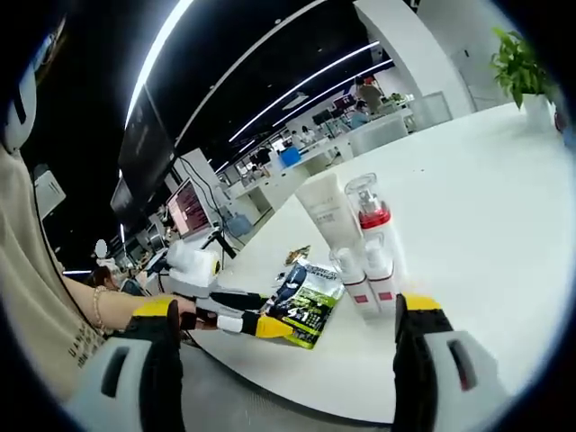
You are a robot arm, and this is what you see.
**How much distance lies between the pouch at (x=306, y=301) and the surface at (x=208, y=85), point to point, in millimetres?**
Just about 3378 millimetres.

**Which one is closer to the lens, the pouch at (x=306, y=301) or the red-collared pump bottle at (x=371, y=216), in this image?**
Going with the red-collared pump bottle.

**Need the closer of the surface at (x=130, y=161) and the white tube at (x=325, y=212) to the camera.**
The white tube at (x=325, y=212), by the look of it.

